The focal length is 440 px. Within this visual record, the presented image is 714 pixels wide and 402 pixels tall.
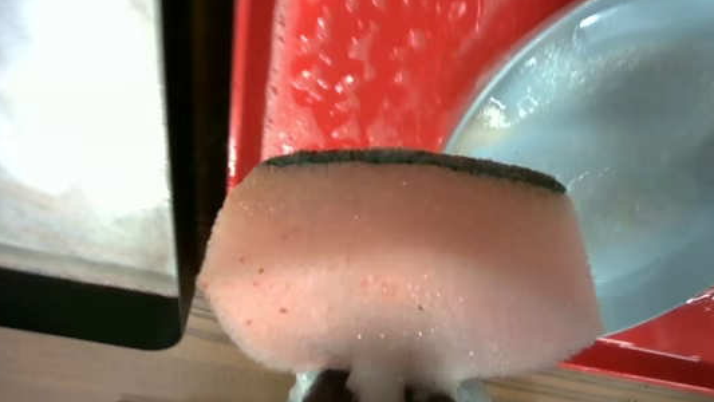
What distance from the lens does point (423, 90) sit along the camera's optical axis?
7.39 inches

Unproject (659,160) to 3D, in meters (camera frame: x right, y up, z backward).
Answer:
(0.133, 0.018, -0.181)

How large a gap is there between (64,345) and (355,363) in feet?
1.095

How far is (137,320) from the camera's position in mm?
259

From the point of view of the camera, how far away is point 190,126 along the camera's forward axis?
20.9 cm

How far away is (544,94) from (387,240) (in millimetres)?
132

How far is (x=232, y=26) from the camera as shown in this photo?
0.599ft

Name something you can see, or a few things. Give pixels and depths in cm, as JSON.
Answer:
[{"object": "silvery metal tray", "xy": [62, 113], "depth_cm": 21.0}, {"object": "pink sponge", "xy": [395, 268], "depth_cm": 7.1}]

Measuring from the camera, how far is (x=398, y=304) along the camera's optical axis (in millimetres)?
73

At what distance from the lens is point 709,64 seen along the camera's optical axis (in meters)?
0.158

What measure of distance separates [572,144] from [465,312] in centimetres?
13.3

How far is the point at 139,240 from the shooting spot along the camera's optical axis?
251mm

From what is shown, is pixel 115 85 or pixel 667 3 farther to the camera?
pixel 115 85

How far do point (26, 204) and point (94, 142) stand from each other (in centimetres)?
6.5

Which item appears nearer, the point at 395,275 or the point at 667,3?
the point at 395,275

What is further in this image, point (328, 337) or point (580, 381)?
point (580, 381)

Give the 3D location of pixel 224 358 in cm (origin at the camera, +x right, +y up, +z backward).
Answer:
(-9.4, -11.2, -31.6)

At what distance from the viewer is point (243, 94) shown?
185 mm
